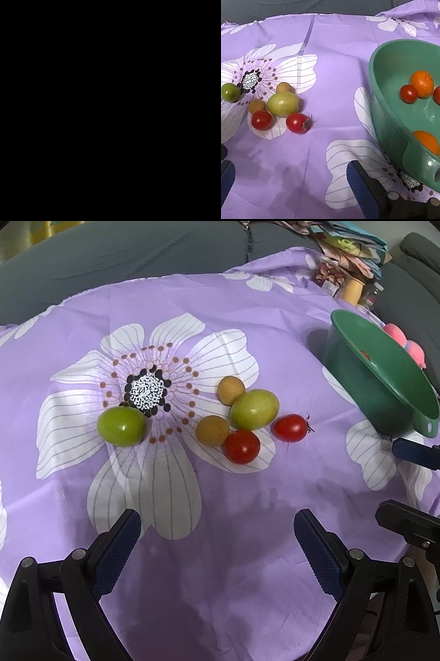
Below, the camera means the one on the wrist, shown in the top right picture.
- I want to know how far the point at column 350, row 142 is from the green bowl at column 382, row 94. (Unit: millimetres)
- Close to 58 millimetres.
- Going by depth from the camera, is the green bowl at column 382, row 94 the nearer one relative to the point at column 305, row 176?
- Yes.
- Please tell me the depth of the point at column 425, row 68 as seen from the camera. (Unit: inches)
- It's roughly 9.0 inches from the lens.
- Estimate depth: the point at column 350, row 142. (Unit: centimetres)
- Roughly 16.0 centimetres.
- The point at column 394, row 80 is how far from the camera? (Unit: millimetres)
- The point at column 394, row 80 sits about 236 millimetres away.
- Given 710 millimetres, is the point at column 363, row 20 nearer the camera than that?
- Yes.
